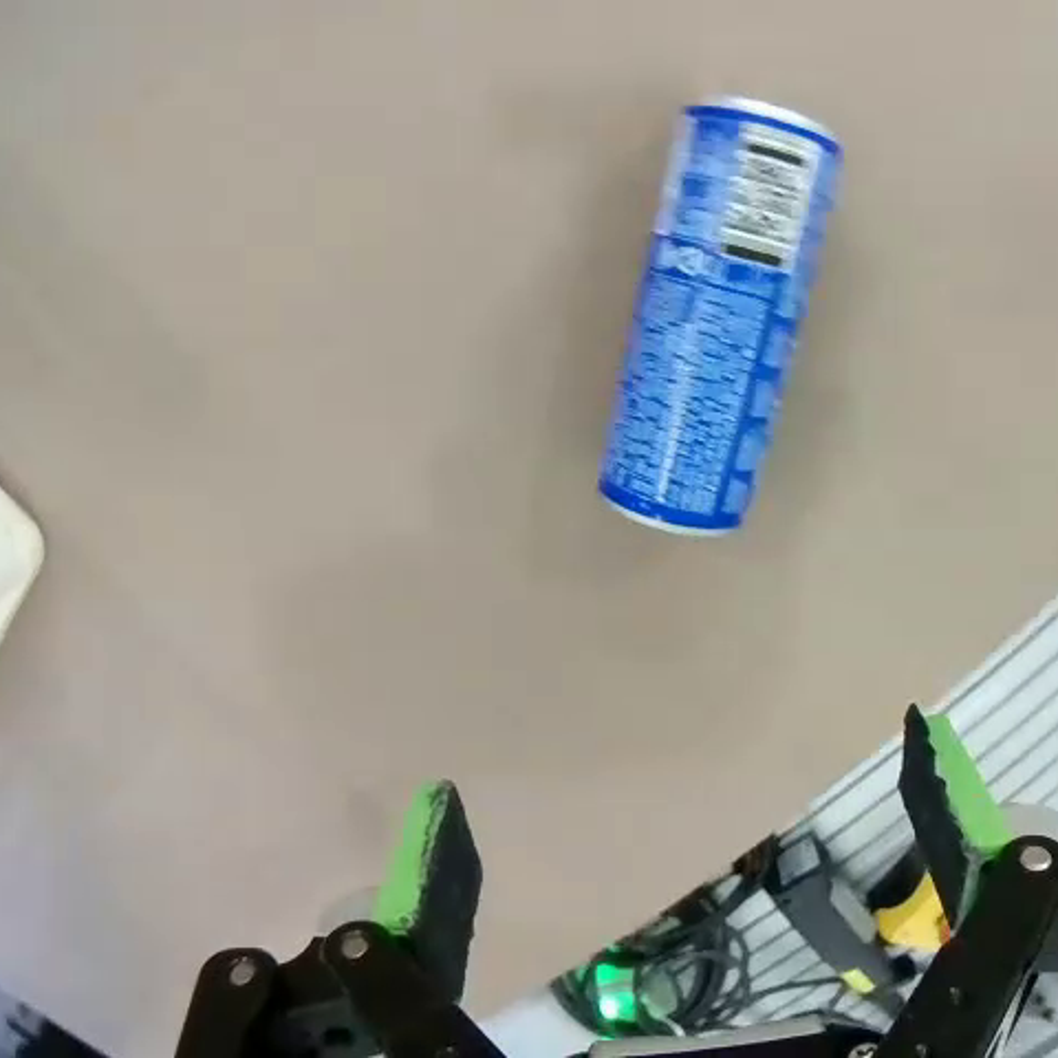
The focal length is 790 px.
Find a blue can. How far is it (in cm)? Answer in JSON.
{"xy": [748, 192], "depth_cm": 21.7}
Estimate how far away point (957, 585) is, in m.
0.33
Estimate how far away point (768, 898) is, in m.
0.59
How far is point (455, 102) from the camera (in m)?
0.24
